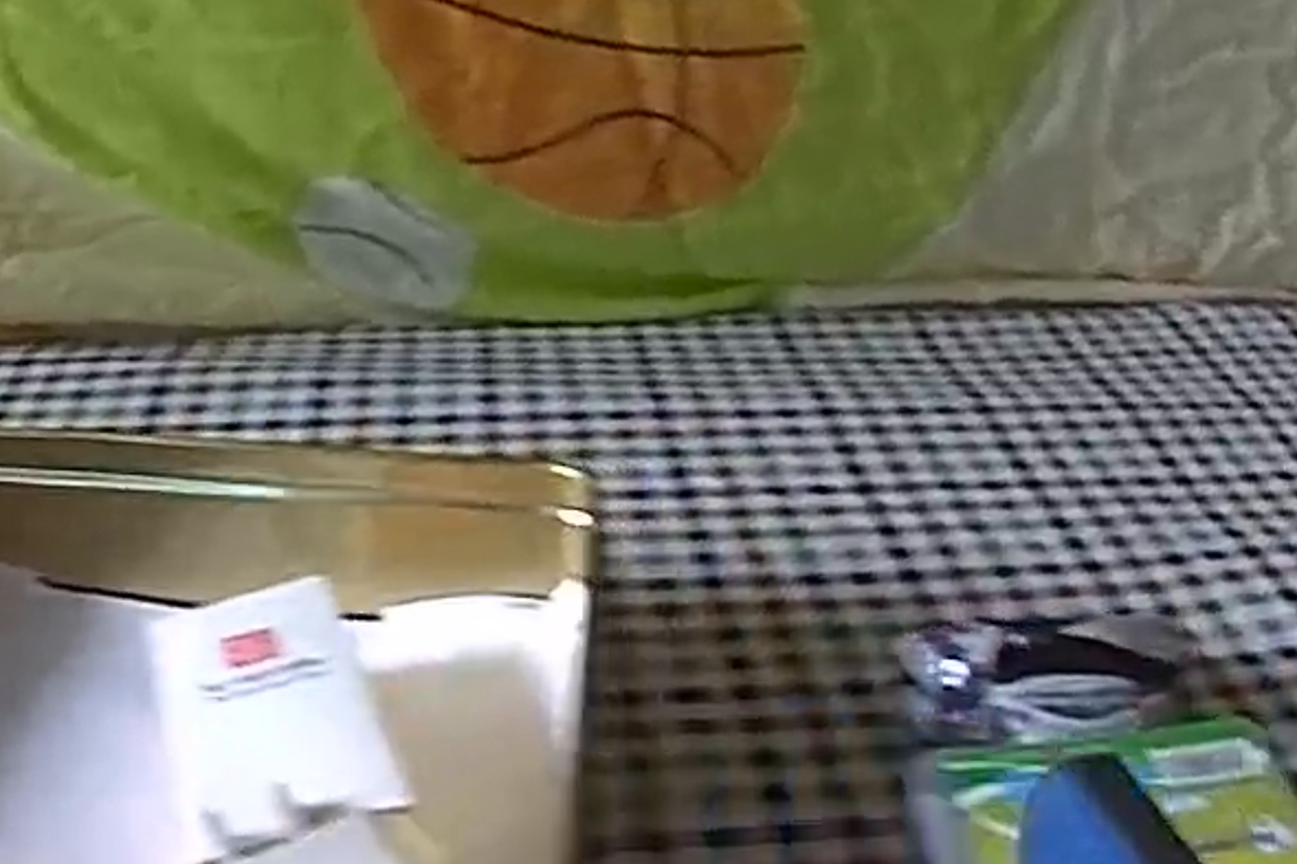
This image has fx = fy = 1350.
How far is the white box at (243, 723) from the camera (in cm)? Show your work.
Physical size ≈ 3.9 cm
Edge pixels: (168, 745), (367, 689)
Apparent size = √((367 − 168)² + (745 − 689)²) = 207 px
Distance from the camera = focal length × physical size / apparent size = 1350 × 3.9 / 207 = 25.4 cm
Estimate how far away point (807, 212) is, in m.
0.468
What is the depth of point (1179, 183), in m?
0.482
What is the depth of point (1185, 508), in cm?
37.1
